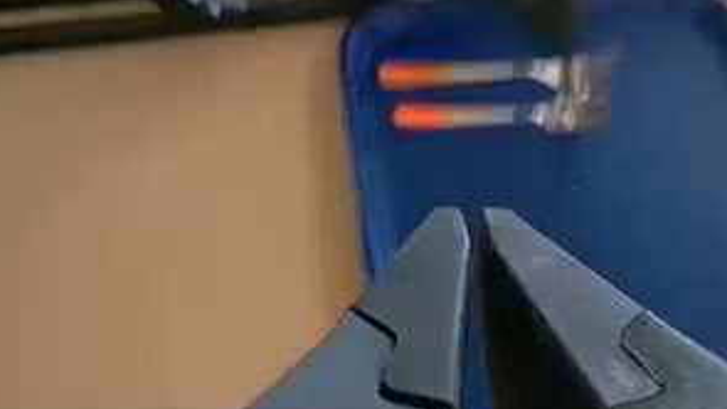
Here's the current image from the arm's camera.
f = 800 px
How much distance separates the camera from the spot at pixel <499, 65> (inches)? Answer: about 26.9 inches
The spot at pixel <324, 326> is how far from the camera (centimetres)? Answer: about 56.3 centimetres
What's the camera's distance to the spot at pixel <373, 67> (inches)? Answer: about 27.0 inches
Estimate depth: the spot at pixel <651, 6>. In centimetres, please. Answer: about 71.0 centimetres
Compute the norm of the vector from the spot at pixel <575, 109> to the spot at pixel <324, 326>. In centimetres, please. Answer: about 27.3 centimetres
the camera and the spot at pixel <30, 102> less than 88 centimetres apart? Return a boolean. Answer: true
